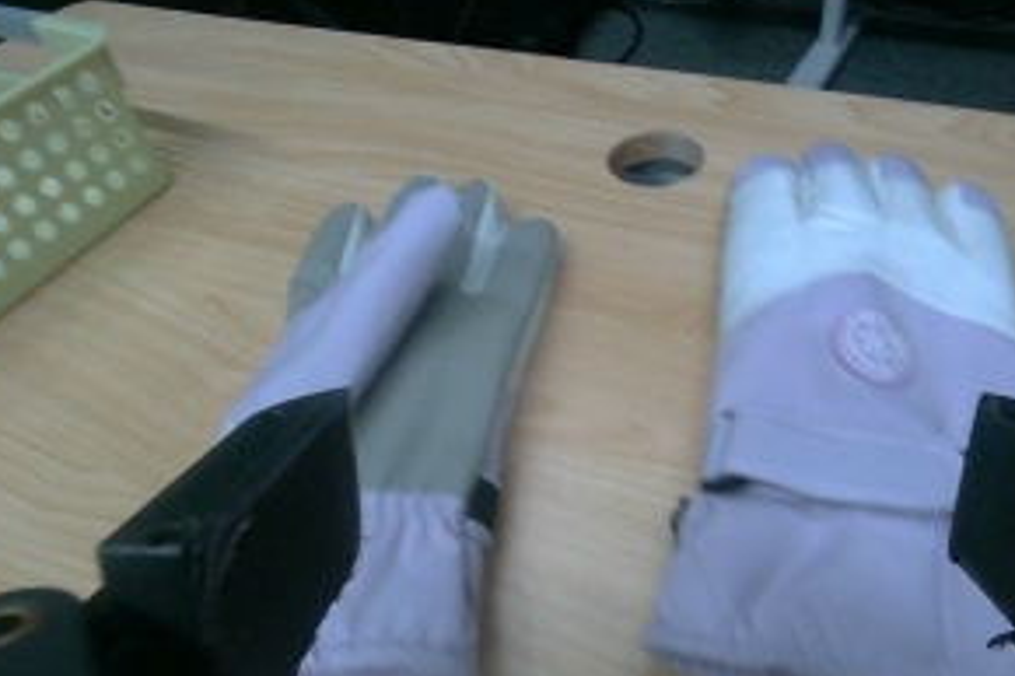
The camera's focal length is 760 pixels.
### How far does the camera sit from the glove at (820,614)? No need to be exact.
20 cm

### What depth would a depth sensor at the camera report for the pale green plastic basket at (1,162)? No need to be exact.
34 cm

